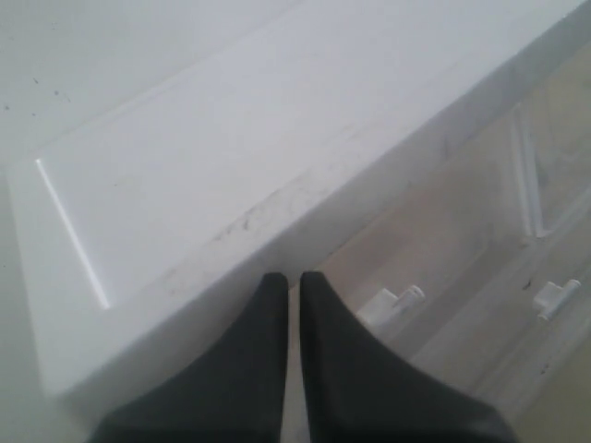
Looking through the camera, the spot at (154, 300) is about 11.5 cm away.
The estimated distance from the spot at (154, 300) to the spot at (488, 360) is 17.0 cm.
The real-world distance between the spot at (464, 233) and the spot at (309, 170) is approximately 8.1 cm.
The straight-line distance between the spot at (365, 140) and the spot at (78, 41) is 23.5 cm.
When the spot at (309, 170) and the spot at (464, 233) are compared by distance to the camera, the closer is the spot at (309, 170).
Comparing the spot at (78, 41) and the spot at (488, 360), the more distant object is the spot at (78, 41).
